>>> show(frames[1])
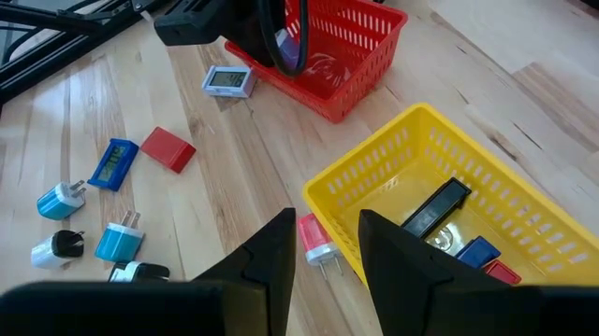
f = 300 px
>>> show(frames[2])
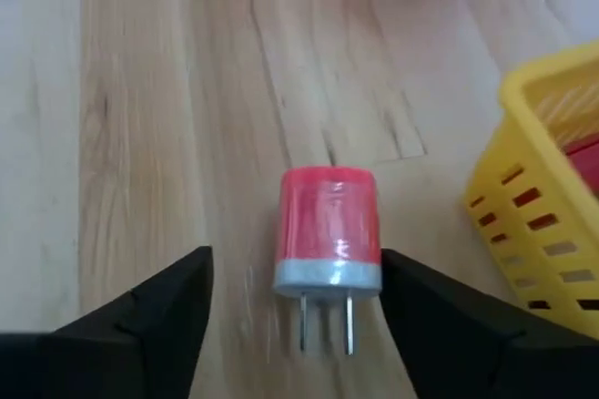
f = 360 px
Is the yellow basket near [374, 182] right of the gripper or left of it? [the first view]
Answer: right
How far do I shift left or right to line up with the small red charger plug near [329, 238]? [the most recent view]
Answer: 7 millimetres to the right
